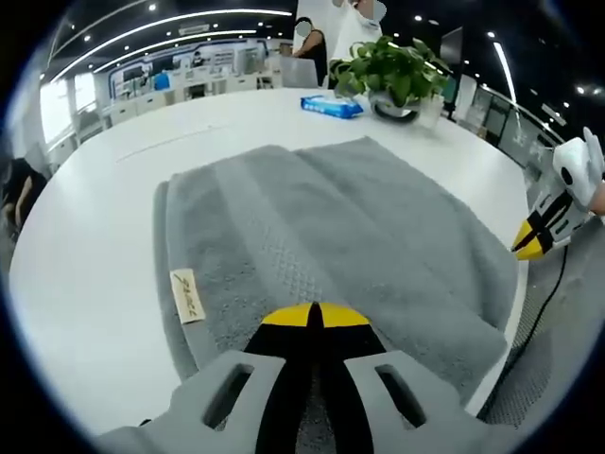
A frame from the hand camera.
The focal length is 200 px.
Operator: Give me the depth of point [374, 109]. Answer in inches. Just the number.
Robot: 20.8
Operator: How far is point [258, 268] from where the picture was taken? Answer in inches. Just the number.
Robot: 5.3
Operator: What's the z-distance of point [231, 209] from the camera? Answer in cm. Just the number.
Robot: 17.3
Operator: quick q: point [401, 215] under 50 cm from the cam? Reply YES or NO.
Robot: YES
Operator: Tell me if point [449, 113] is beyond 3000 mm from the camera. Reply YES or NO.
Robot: NO
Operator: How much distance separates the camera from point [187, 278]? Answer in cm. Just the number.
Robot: 11.7
